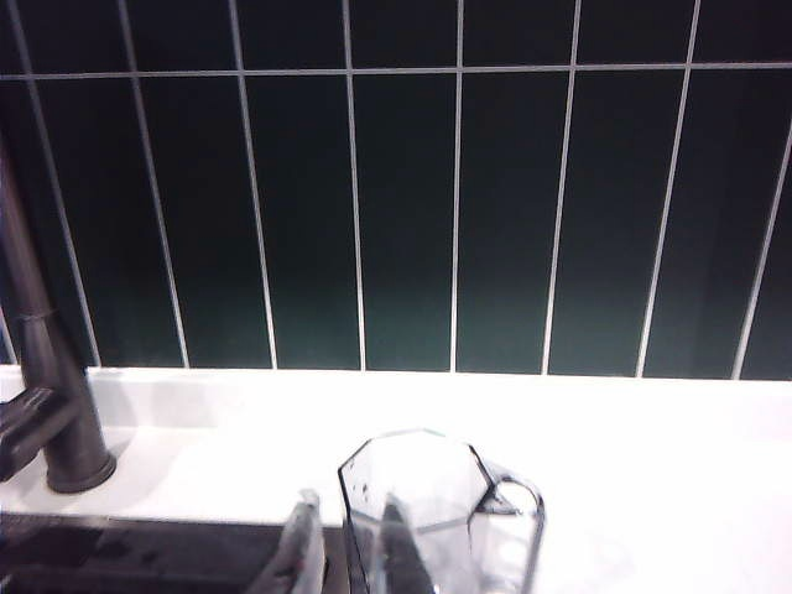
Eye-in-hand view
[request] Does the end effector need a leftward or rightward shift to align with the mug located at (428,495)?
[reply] Right
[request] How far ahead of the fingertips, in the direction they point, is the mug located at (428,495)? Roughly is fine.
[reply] Roughly 5 inches
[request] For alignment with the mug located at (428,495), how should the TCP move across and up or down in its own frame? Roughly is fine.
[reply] Right: 1 inch, down: 6 inches
